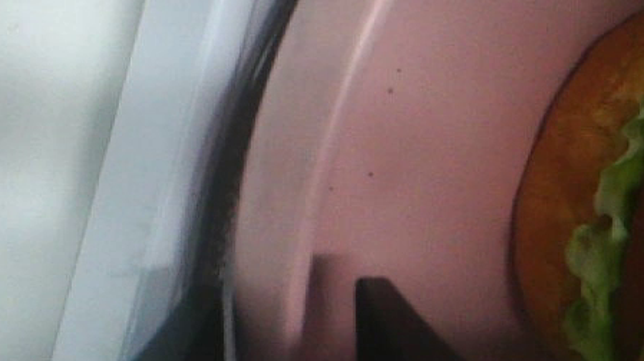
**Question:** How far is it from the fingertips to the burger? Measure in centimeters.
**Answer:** Roughly 9.2cm.

